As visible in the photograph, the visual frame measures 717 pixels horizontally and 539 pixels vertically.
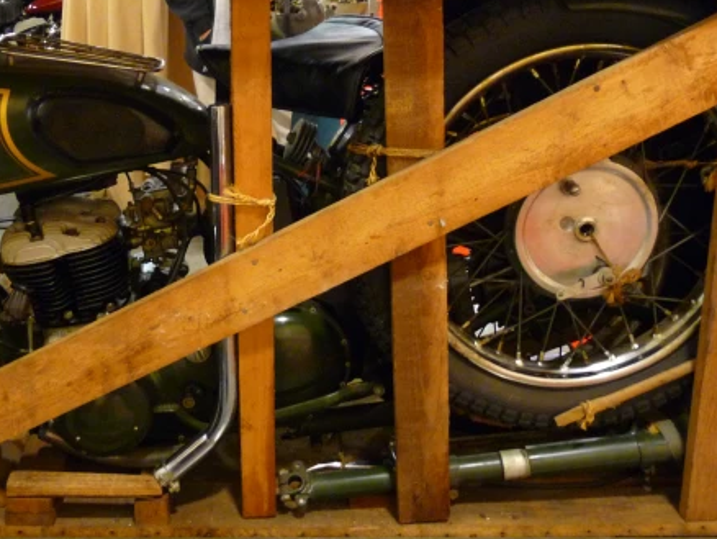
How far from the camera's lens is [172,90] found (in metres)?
1.67

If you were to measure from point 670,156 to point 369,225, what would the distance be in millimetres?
721

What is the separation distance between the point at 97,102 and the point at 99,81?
4 centimetres

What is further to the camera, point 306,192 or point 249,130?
point 306,192

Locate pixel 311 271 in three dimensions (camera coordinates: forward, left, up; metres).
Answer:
(1.47, 0.08, 0.00)

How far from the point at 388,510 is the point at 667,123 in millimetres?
874

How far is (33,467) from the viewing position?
1.80 metres

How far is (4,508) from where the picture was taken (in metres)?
1.67

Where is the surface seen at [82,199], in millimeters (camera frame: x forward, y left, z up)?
(1774, 574, 146)

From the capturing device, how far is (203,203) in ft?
6.50

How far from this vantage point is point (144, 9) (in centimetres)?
357

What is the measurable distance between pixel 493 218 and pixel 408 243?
42 cm

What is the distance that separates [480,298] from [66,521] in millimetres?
964

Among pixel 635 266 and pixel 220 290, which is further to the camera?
pixel 635 266

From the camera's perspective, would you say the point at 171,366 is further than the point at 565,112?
Yes

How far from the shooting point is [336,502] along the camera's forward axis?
5.75ft

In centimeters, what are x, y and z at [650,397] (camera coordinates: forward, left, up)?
(178, -57, -25)

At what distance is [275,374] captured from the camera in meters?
1.81

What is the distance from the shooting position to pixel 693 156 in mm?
1767

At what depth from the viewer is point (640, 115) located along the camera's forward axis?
4.75 feet

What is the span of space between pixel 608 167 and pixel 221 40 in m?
1.27
